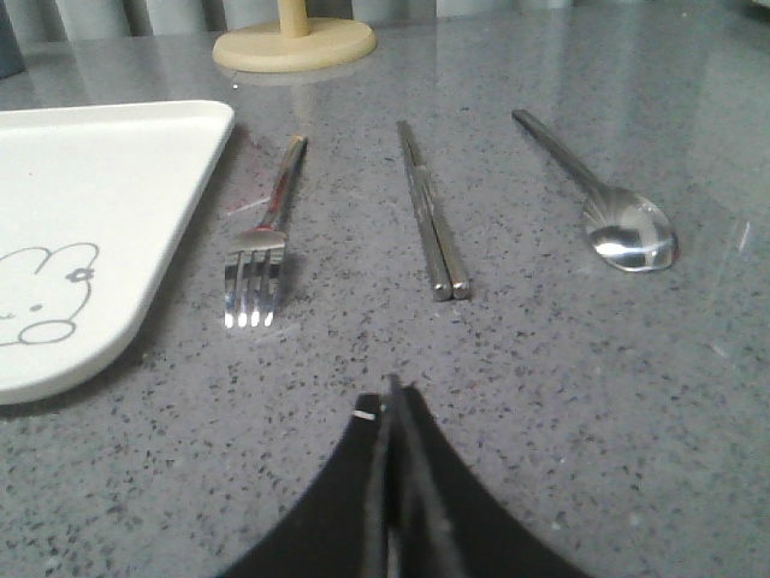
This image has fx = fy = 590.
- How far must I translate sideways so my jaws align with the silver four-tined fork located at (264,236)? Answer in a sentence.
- Centering the tool tip on the silver four-tined fork located at (264,236) calls for a sideways translation of 5.3 centimetres to the left.
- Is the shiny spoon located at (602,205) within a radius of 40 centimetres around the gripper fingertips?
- yep
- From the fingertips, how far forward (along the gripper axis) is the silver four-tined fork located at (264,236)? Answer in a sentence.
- The along-axis distance from the fingertips to the silver four-tined fork located at (264,236) works out to 13.9 centimetres.
